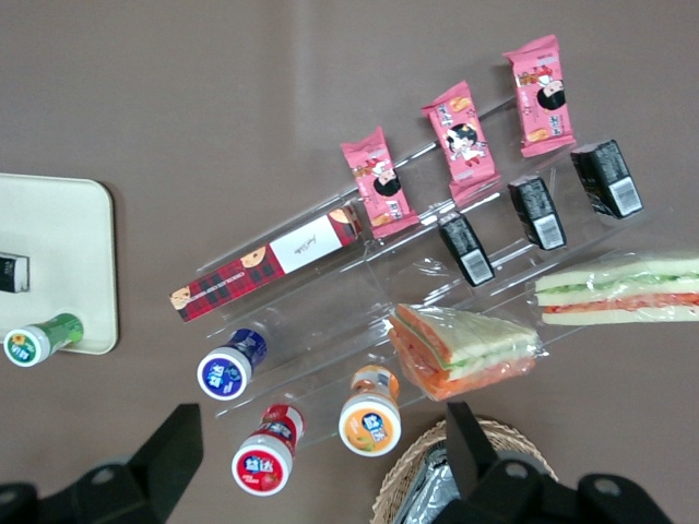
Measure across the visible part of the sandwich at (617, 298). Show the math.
Actual span ≈ 5.6 cm
Endpoints: (616, 257), (618, 323)
Apparent span = sqrt((618 - 616)^2 + (323 - 257)^2) = 66 px
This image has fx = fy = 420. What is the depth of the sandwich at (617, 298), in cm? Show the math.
Depth = focal length * actual span / apparent span = 420 * 5.6 / 66 = 35.6 cm
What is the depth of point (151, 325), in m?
0.638
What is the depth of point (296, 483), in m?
0.658
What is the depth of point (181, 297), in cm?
50.0
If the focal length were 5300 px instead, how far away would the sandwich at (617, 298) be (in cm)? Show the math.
Depth = focal length * actual span / apparent span = 5300 * 5.6 / 66 = 449.7 cm
